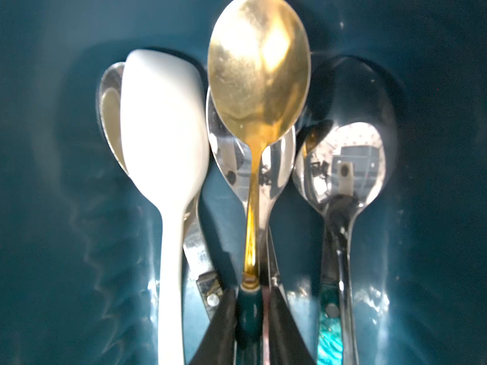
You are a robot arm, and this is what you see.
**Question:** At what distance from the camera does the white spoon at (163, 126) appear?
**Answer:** ~8.7 cm

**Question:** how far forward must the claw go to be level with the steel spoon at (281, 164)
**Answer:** ~2.0 cm

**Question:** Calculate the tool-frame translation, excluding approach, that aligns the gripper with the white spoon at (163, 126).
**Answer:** Left by 3.5 cm, up by 6.9 cm

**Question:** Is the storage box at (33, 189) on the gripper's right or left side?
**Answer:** Left

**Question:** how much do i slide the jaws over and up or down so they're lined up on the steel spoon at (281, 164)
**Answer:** Right by 1.5 cm, up by 5.4 cm

